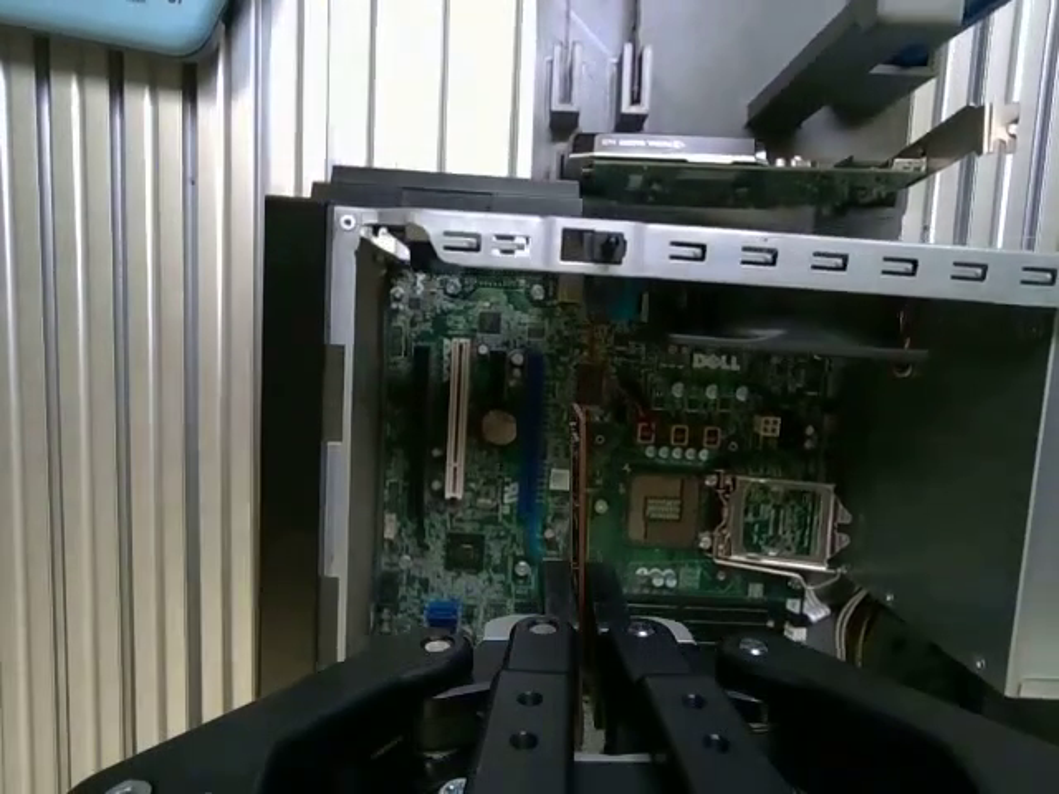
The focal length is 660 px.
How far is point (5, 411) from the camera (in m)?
0.377
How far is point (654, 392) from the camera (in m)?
0.359
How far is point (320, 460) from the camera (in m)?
0.205
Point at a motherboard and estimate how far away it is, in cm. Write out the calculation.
Location: (556, 430)
Edge pixels: (385, 449), (826, 461)
Size in pixels = sqrt((826 - 385)^2 + (461 - 449)^2) = 441 px
Real size ≈ 24.6 cm
Distance from the camera = focal length * real size / size in pixels = 660 * 24.6 / 441 = 36.8 cm
